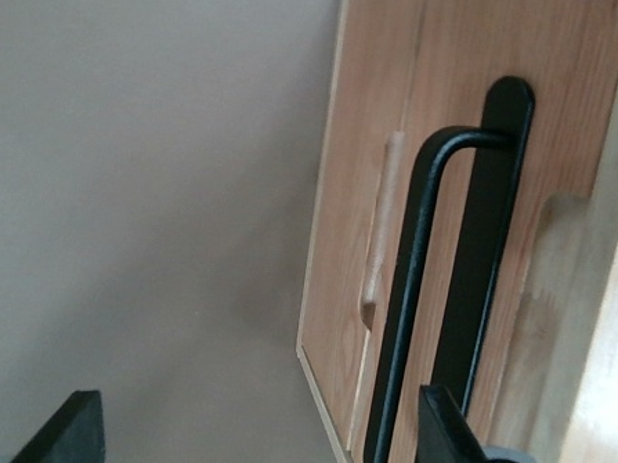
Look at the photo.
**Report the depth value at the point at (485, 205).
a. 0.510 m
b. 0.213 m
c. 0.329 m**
b

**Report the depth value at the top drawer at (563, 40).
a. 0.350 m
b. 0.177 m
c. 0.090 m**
b

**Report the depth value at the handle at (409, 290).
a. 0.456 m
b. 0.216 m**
b

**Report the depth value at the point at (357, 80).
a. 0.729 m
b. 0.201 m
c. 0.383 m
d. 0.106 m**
c

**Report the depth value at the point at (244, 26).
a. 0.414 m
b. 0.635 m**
a

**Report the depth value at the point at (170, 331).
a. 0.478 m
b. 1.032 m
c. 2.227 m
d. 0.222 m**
a

